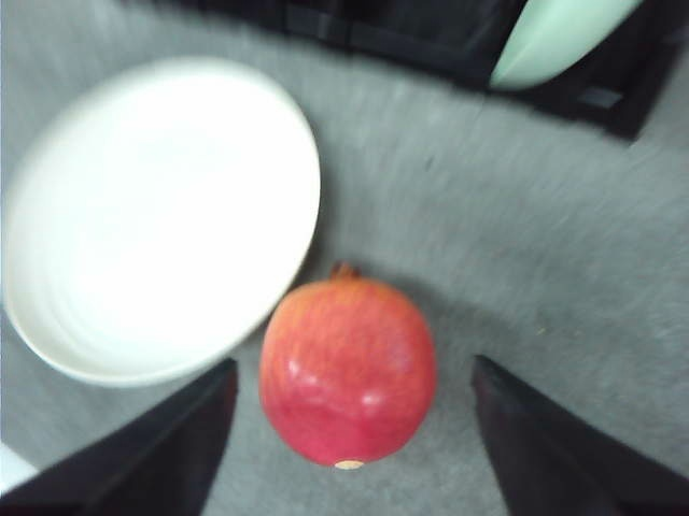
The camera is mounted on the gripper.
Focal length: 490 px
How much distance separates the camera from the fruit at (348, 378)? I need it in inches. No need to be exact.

7 inches.

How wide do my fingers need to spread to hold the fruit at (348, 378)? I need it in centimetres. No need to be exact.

7 centimetres.

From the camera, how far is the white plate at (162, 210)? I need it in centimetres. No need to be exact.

31 centimetres.

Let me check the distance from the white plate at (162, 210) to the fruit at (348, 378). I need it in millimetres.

190 millimetres.

